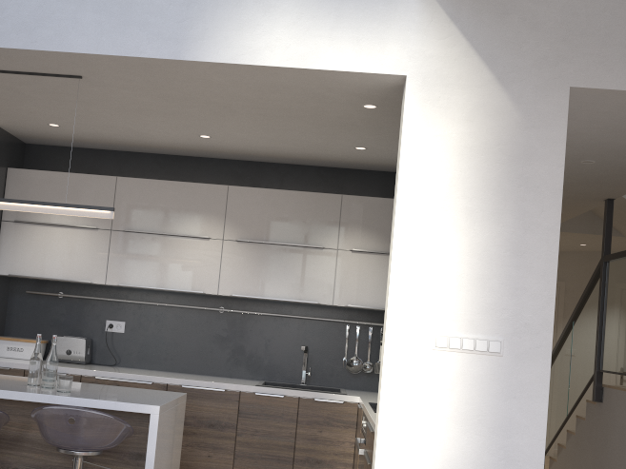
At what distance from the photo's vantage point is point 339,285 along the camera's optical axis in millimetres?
6009

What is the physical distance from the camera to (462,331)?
3.90 m

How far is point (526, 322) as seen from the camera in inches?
154

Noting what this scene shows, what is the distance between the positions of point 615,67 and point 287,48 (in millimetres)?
1523

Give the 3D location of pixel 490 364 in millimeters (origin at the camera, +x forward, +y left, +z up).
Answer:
(3882, -803, -594)

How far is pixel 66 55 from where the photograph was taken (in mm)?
4122

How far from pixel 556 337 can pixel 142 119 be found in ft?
22.5

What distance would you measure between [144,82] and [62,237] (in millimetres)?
2006

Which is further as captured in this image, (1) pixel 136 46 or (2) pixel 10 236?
(2) pixel 10 236

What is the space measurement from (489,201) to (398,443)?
1.19 metres

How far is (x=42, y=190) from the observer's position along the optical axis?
610 centimetres

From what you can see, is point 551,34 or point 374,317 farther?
point 374,317

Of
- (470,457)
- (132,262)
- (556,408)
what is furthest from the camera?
(556,408)

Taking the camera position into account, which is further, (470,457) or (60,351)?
(60,351)

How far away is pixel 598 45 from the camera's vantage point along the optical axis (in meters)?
4.04

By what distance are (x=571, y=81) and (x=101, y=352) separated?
3.93 m

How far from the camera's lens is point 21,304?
6331 mm

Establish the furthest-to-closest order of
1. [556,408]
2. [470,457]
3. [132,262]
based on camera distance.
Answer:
[556,408], [132,262], [470,457]

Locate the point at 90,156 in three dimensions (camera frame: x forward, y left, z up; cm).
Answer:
(645, 172, 60)

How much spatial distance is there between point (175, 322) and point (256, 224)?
100 centimetres

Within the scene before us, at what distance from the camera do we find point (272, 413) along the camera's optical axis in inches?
222

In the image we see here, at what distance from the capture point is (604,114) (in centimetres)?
444

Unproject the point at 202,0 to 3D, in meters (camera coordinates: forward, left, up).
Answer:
(4.09, 0.53, 1.13)
